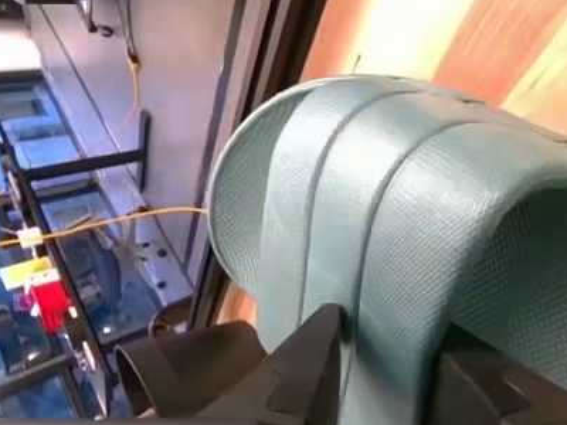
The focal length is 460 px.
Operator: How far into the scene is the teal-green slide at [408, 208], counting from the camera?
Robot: 91 millimetres
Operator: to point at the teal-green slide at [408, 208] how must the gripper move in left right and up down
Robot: Right 4 millimetres, then up 30 millimetres
